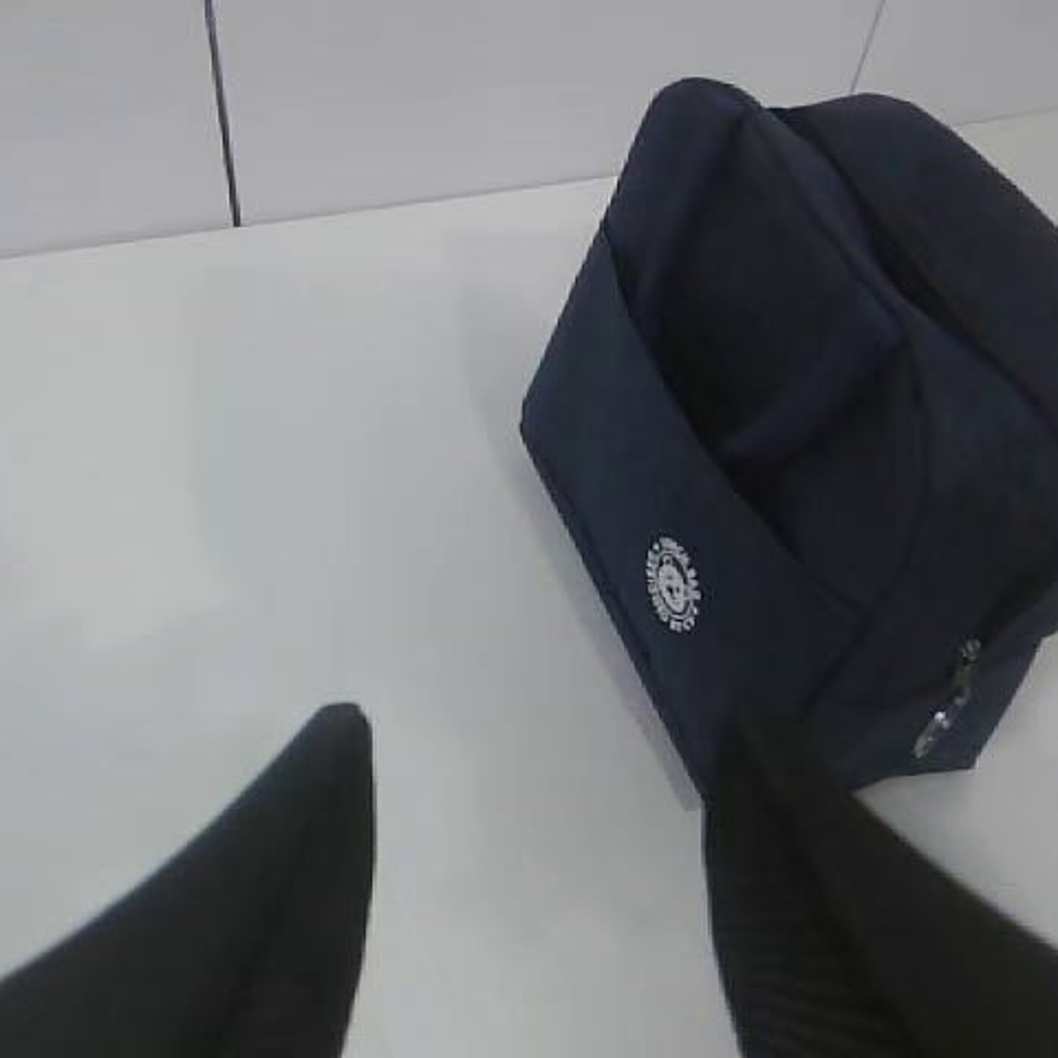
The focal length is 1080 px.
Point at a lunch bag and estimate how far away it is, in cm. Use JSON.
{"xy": [854, 422], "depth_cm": 32.1}
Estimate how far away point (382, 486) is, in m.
0.505
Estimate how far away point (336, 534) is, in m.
0.482
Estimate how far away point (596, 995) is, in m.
0.370
